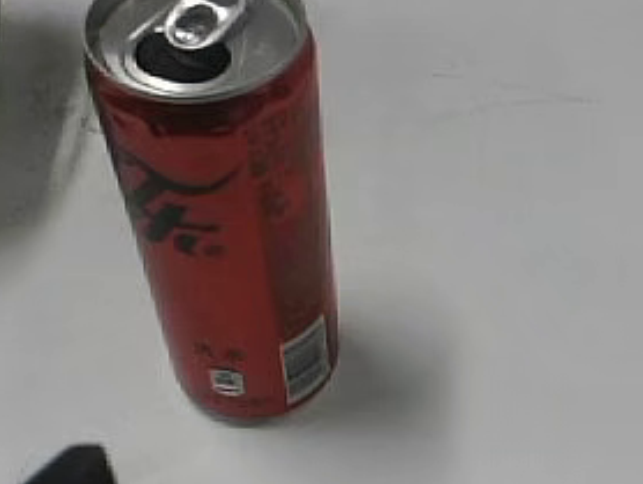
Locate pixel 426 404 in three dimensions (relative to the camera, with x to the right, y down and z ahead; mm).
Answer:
(34, 53, 367)

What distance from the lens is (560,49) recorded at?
478mm

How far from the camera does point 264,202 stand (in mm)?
293

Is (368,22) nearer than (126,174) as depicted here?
No

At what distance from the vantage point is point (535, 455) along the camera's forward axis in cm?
35.1

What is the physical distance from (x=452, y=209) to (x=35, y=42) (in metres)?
0.20

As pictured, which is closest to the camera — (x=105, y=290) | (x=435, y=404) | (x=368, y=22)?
(x=435, y=404)

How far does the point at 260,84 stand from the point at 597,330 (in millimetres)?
171

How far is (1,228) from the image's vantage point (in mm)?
432

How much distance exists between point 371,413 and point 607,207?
125 mm

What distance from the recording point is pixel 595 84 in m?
0.46

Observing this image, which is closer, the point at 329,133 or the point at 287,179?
the point at 287,179

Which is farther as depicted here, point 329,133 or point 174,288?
point 329,133

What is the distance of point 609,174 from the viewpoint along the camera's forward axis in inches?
16.84

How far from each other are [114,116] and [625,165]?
8.89 inches

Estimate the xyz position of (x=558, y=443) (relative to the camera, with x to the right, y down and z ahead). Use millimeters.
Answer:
(75, 64, 353)

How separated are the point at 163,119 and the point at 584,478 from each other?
17.2cm

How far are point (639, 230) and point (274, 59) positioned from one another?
0.19 meters

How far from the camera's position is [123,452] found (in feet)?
1.20

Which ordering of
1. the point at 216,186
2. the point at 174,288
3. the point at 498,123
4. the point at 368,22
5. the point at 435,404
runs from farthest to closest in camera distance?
1. the point at 368,22
2. the point at 498,123
3. the point at 435,404
4. the point at 174,288
5. the point at 216,186

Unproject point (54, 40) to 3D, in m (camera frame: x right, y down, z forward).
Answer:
(-0.112, -0.085, 0.501)

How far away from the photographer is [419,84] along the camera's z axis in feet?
1.54

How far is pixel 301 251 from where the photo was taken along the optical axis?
318 mm
